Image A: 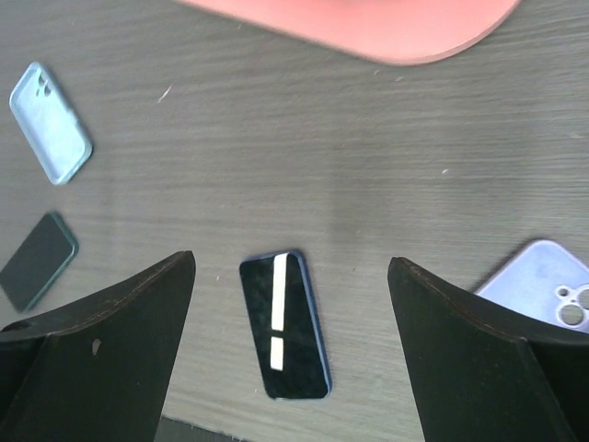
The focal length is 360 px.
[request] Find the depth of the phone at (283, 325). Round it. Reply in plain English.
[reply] I'd estimate 14 in.
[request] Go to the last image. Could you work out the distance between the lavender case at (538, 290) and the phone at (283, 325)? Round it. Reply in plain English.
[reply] approx 9 in
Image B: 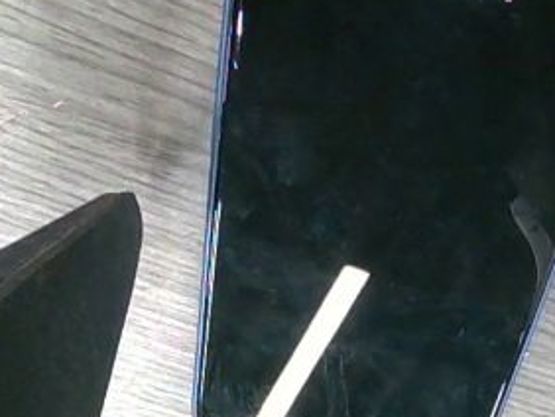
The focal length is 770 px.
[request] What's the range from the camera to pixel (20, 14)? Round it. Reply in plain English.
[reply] The depth is 6 in.
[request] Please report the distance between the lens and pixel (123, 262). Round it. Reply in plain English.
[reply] Its depth is about 6 in.
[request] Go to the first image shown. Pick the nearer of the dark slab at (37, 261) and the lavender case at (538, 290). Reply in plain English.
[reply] Pretty sure it's the lavender case.
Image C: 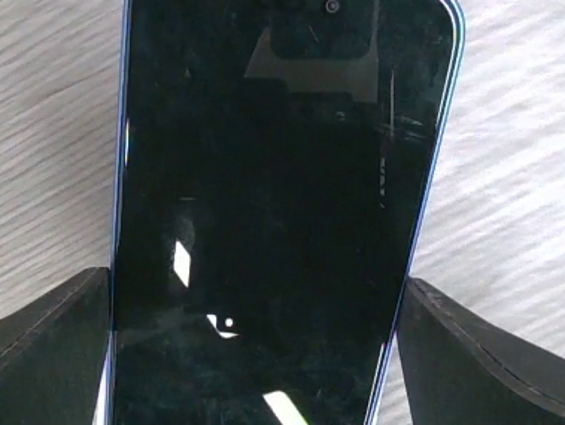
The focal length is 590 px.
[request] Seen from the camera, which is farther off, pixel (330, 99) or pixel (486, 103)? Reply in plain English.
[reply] Pixel (486, 103).
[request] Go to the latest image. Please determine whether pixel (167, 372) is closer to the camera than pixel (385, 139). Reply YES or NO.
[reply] NO
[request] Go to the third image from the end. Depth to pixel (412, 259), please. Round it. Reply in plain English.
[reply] It's roughly 12 in from the lens.
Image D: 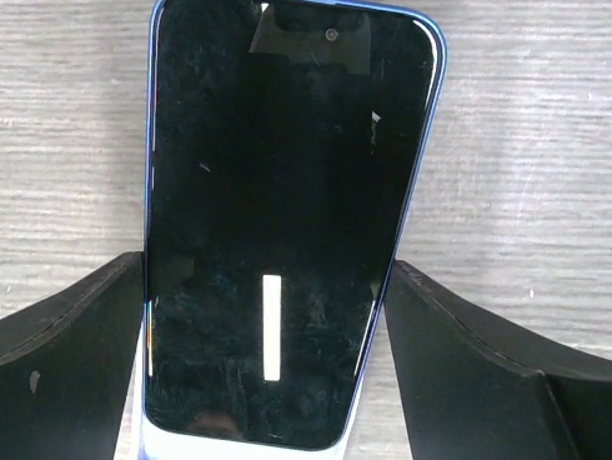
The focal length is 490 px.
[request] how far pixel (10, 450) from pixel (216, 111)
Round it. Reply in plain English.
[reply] Close to 4 in.
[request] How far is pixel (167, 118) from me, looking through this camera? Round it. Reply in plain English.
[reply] Maybe 5 in.
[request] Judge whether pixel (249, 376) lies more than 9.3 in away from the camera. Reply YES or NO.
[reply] NO
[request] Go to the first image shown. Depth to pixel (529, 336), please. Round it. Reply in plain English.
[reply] 3 in, roughly.
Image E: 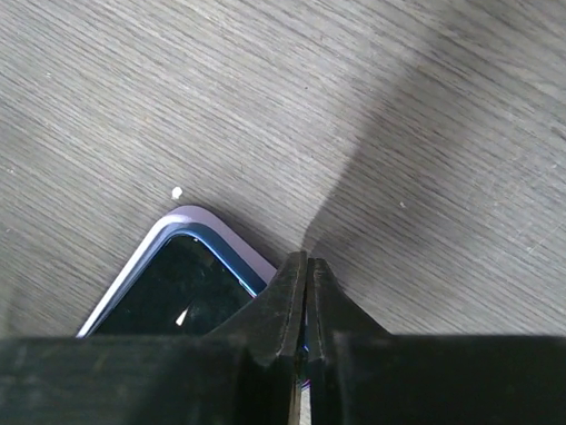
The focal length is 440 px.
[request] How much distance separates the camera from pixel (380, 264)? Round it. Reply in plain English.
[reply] That's 6 in.
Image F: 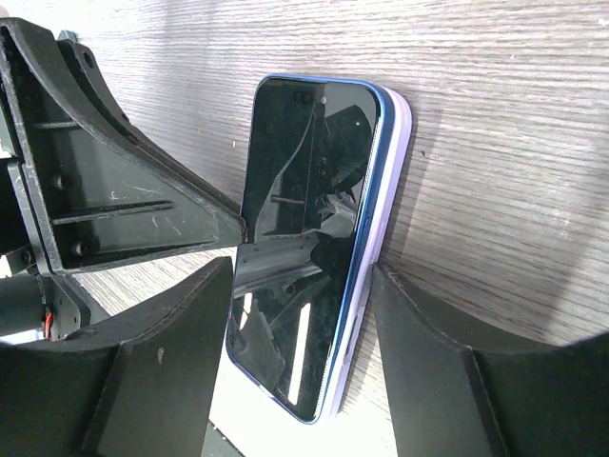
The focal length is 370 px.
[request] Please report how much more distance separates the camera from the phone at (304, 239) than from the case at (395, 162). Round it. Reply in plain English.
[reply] Roughly 1 in farther from the camera.
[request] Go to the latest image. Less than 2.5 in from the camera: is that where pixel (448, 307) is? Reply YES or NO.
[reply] NO
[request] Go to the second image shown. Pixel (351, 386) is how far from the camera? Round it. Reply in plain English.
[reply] That's 7 in.
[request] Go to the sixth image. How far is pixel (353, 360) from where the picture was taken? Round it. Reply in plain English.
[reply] Maybe 6 in.
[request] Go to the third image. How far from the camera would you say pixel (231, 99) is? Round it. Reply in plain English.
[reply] Around 5 in.
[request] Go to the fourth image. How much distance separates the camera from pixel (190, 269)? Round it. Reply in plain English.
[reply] I'd say 6 in.
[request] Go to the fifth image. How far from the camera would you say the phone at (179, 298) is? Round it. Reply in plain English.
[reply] 6 in or so.
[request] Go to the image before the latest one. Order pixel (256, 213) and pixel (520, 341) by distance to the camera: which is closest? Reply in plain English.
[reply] Should be pixel (520, 341).
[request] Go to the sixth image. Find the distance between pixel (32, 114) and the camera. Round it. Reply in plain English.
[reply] Its depth is about 6 in.
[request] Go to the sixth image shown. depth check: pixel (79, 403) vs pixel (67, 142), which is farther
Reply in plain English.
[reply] Pixel (67, 142), it's more distant.
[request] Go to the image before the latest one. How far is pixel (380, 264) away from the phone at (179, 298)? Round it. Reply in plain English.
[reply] It's about 3 in.
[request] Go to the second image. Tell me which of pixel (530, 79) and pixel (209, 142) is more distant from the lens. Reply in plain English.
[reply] It's pixel (209, 142).
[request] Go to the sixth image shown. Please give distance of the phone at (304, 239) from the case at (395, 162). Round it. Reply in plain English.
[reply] Straight line: 2 in.
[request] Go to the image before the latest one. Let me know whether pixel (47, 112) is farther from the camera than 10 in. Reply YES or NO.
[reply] NO
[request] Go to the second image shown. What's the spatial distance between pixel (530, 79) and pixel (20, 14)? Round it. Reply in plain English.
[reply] That's roughly 4 in.
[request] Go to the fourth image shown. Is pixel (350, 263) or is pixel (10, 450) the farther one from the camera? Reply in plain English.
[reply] The farther one is pixel (350, 263).
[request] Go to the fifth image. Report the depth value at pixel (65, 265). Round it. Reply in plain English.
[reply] Somewhere near 8 in.
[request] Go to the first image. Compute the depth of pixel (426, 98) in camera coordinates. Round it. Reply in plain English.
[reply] 12 in from the camera.
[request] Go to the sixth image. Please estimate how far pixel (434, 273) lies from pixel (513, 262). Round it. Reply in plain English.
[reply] 1 in
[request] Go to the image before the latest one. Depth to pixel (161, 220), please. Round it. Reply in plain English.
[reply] About 6 in.
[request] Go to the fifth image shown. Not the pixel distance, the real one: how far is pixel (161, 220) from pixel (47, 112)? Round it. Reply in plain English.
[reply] My estimate is 2 in.
